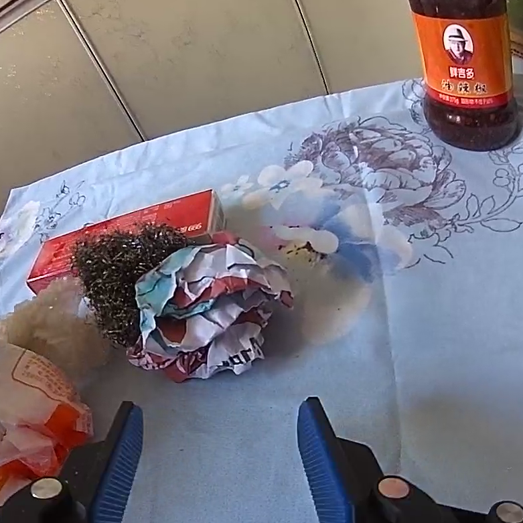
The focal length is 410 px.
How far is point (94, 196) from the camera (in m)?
0.351
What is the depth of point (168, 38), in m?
0.648
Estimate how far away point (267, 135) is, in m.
0.294
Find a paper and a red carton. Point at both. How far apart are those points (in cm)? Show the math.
Paper: pixel (208, 301), depth ≈ 16.1 cm
Red carton: pixel (197, 213), depth ≈ 23.4 cm
Gap across the image ≈ 5.1 cm
Depth gap = 23.4 - 16.1 = 7.3 cm
Total distance = √(gap across the image² + depth gap²) = √(5.1² + 7.3²) = 8.9 cm
